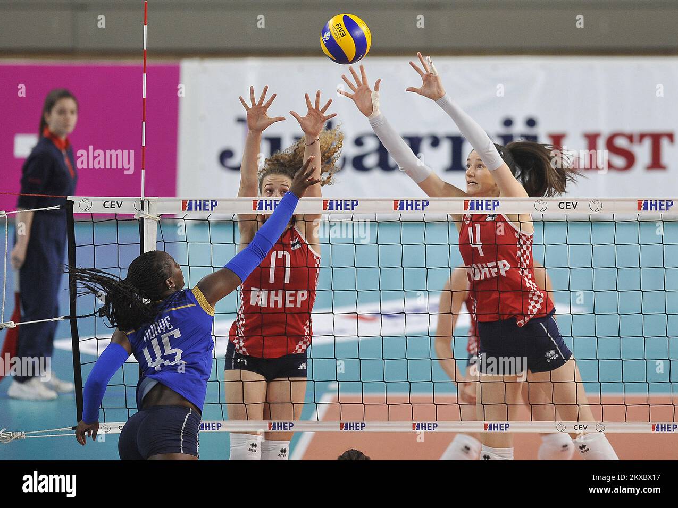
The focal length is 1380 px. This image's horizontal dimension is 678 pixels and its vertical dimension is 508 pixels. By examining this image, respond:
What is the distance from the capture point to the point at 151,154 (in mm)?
19583

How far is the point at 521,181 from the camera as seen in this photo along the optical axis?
8740 mm

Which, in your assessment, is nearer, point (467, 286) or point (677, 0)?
point (467, 286)

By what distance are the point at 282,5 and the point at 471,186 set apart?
42.6ft

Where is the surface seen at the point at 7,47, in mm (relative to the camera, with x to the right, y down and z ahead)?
(-4909, -3064, 20352)

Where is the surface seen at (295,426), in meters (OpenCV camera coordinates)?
(-0.23, 0.90, 7.12)

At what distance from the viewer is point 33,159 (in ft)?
41.3

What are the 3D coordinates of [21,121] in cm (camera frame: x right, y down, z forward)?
(-452, -189, 1955)

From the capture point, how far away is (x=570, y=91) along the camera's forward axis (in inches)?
756

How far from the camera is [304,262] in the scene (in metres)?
7.57

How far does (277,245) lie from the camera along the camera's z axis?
7.60m

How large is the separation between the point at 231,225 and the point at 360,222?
9.04ft

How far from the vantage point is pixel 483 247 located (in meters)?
7.69

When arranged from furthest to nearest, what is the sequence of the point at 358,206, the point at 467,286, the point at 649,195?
the point at 649,195 → the point at 467,286 → the point at 358,206

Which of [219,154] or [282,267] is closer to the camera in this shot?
[282,267]

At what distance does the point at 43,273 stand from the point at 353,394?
295 centimetres

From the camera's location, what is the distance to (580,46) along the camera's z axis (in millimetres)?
19916

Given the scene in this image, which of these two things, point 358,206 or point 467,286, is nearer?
point 358,206

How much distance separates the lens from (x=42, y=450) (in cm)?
989

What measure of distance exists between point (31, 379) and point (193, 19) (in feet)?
31.7

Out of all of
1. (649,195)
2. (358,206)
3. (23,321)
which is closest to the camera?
(358,206)

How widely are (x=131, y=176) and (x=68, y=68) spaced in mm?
1881

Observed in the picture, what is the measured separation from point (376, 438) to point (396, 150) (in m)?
3.49
